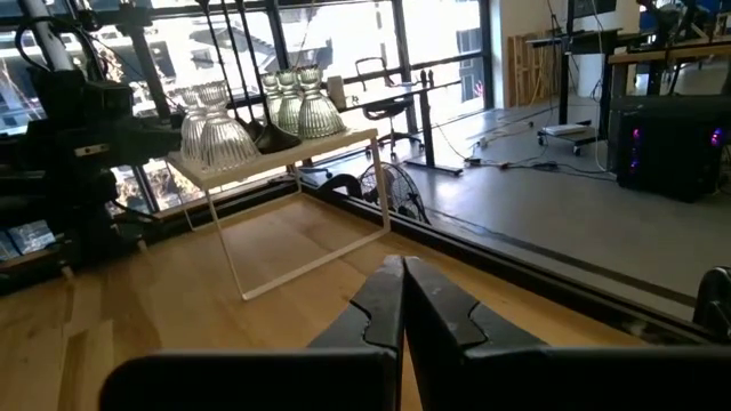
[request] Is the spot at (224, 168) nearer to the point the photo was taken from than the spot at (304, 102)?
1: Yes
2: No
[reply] 1
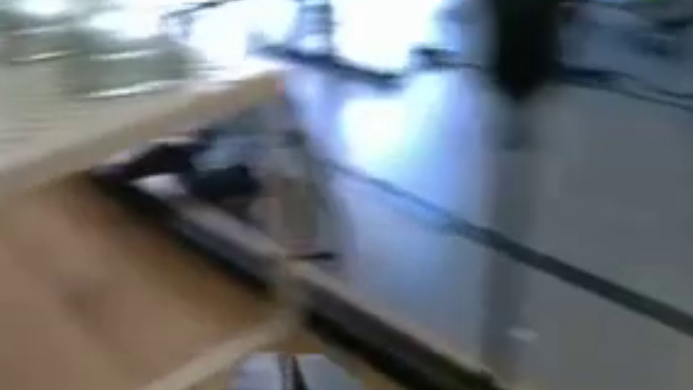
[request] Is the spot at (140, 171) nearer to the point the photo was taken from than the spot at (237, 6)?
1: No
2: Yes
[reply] 2
